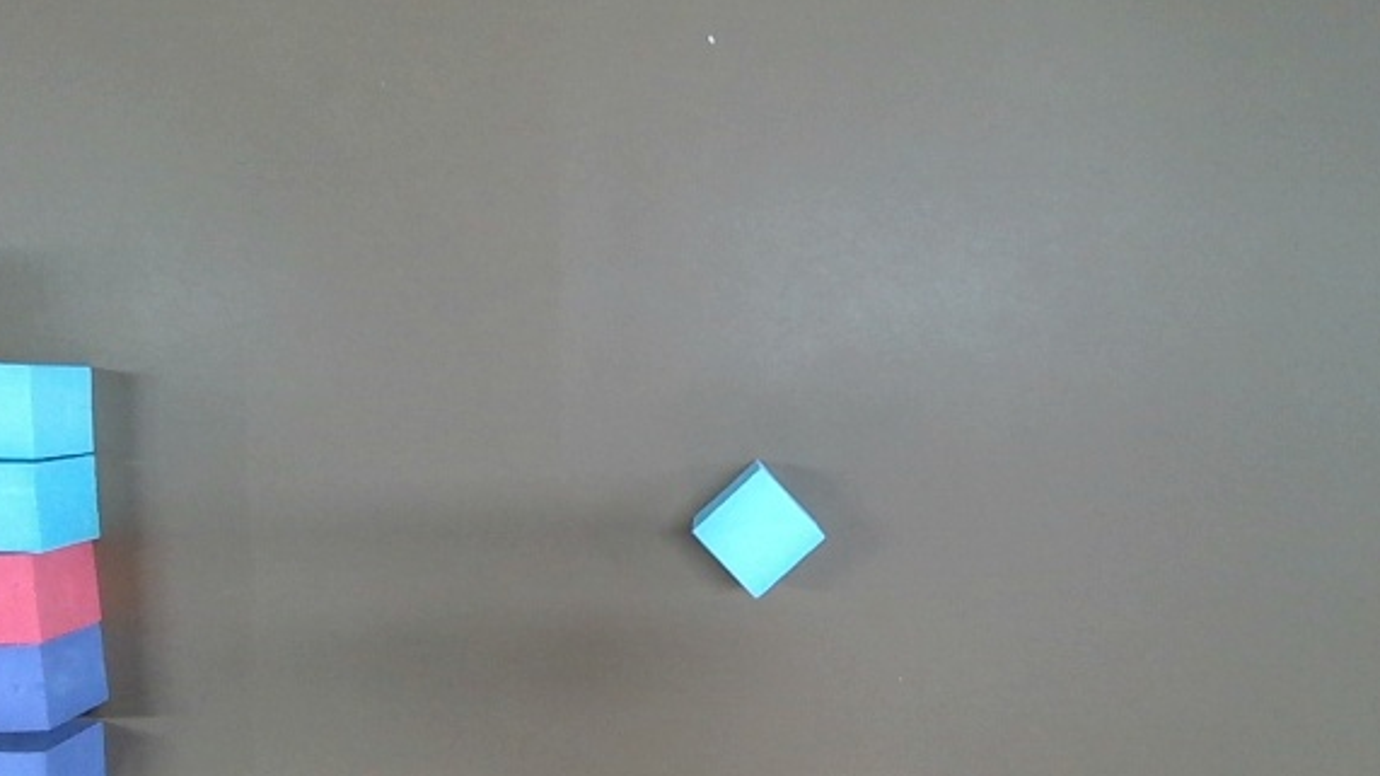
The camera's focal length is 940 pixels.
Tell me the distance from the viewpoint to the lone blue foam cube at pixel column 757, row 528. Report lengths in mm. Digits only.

591

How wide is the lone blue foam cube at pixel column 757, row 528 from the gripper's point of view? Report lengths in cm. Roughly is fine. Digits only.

6

